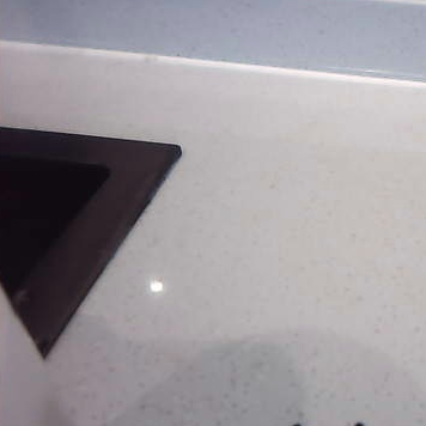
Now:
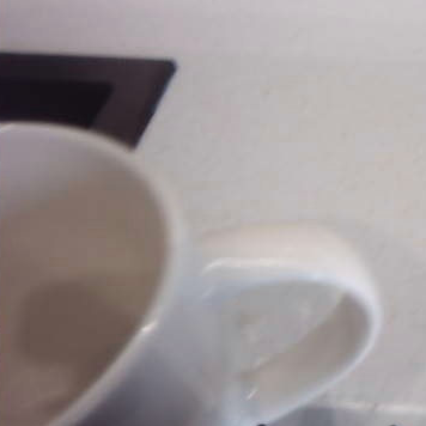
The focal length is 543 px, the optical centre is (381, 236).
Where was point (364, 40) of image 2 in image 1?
[380, 134]
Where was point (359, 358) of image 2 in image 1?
out of view
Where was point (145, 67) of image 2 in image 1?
[149, 151]
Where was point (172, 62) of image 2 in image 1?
[179, 148]
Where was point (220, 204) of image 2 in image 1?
[210, 311]
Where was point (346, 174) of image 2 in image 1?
[353, 282]
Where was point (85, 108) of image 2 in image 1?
[79, 192]
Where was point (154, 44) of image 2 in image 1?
[163, 127]
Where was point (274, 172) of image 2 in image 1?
[274, 276]
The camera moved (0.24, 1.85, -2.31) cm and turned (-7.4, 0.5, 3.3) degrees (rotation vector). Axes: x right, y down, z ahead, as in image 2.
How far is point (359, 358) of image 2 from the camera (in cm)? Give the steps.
Match in image 1: out of view, so can't triangulate
Depth by eye ≈ 17.9 cm
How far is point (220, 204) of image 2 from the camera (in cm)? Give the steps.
Match in image 1: (210, 311)
Lens distortion: small
Without the rotation = (210, 311) rotated by (7.4, -0.5, -3.3) degrees = (209, 250)
Parallax in y = 250 - 204 = 46 px
Pixels from centre = 250 - 236 = 14 px
Depth = (focal length * move down - pixels from centre * move ahead) / parallax = (543 * 1.85 - 14 * (-2.31)) / 46 = (1004.55 - (-32.34)) / 46 = 1036.89 / 46 = 22.5 cm
